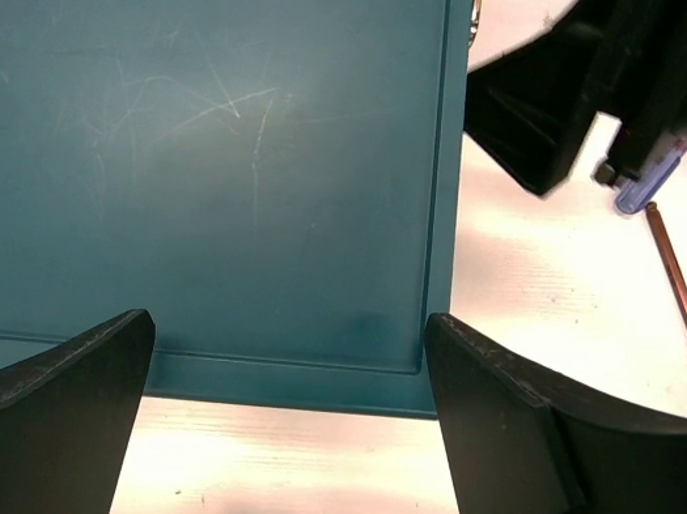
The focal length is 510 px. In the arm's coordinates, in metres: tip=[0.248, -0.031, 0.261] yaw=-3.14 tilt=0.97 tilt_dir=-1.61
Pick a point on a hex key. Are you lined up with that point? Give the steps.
Hex key: pixel (678, 296)
Where the gripper would land if lowered vertically: (285, 322)
Error right in the image ≈ 0.321 m
Error up in the image ≈ 0.015 m
Image right, in the arm's axes = (cos(yaw), sin(yaw)) = (cos(-3.14), sin(-3.14)) = (-1.000, -0.002)
Image up, in the arm's axes = (-sin(yaw), cos(yaw)) = (0.002, -1.000)
Move = error right · image right + error up · image up = 0.321 · (-1.000, -0.002) + 0.015 · (0.002, -1.000) = (-0.321, -0.016) m
Target = tip + move = (0.248, -0.031) + (-0.321, -0.016) = (-0.073, -0.047) m
Length of the move = √((-0.321)² + (-0.016)²) = 0.321 m
Lined up (within 0.02 m)? 0.321 ≥ 0.02, so no
